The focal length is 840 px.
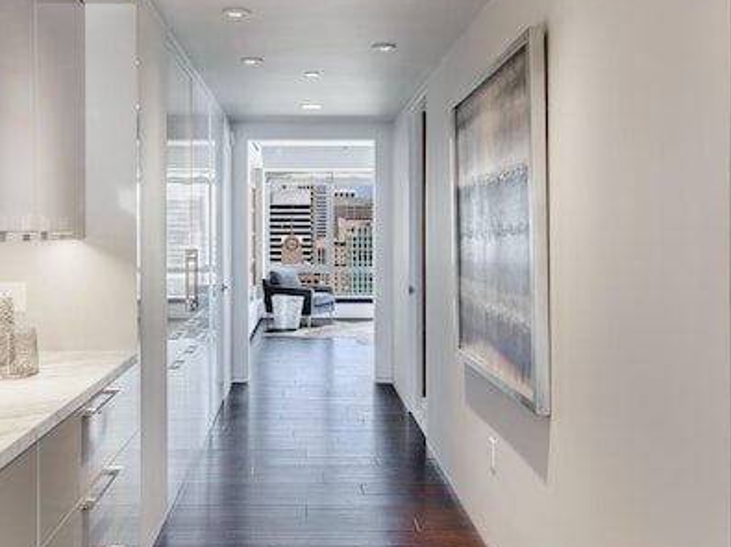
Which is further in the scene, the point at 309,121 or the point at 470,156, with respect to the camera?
the point at 309,121

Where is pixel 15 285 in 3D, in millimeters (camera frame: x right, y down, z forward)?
(-1273, 42, 2964)

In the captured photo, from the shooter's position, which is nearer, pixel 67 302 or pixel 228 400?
pixel 67 302

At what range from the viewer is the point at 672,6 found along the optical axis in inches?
72.8

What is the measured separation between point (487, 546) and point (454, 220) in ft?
4.83

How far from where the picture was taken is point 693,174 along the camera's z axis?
5.75 feet

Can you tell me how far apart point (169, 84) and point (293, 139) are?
3.59m

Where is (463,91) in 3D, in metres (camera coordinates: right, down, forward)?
(0.43, -0.81, 3.83)

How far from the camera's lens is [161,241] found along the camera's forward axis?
12.0ft

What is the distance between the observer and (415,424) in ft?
19.6

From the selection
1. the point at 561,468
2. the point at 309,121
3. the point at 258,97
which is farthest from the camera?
the point at 309,121

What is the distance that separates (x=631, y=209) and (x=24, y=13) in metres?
1.81

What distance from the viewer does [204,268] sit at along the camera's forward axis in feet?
17.6

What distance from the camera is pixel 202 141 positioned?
5.32 meters

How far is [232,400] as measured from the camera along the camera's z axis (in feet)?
22.4

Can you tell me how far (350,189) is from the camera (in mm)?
14723

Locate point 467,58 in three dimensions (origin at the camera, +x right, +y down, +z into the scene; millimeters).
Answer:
(476, -1019, 4096)

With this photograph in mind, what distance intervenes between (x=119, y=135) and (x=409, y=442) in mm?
3069

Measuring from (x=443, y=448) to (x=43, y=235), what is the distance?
2.80 meters

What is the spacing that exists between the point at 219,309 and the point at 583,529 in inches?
178

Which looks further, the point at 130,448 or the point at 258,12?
the point at 258,12

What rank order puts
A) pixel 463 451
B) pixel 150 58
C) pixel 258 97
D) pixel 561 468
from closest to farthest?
pixel 561 468 < pixel 150 58 < pixel 463 451 < pixel 258 97

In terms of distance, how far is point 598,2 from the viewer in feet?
7.62
